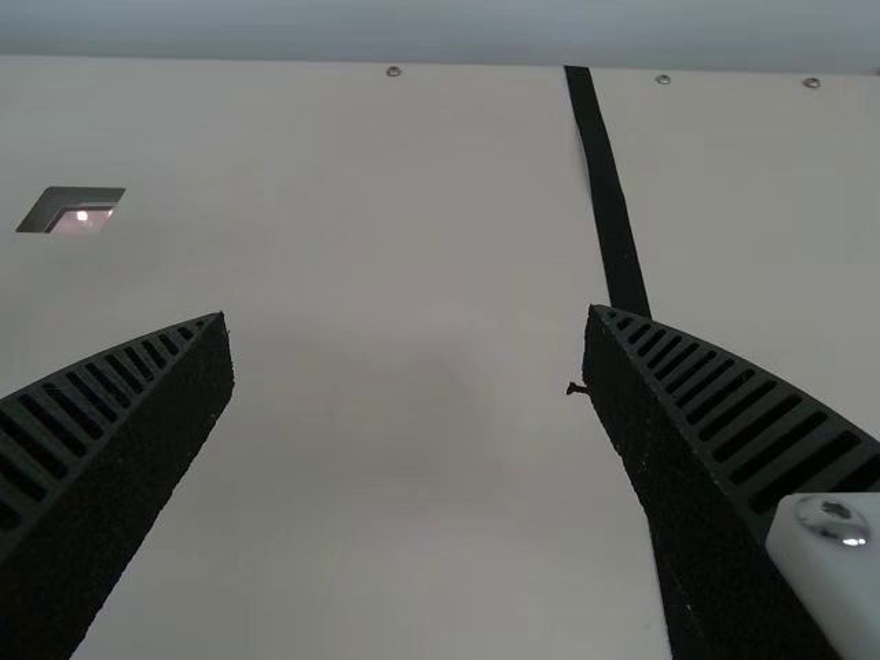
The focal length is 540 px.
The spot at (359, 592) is 0.0 centimetres above the table.
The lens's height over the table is 27.4 centimetres.
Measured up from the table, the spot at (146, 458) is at 18.9 centimetres.
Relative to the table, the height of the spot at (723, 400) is 20.0 centimetres.
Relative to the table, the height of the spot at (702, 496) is 20.0 centimetres.
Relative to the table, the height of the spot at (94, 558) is 19.3 centimetres.
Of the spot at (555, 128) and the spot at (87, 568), the spot at (87, 568) is higher.
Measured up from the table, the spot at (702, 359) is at 19.6 centimetres.
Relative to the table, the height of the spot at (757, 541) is 20.9 centimetres.
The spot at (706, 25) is 2.5 centimetres above the table.
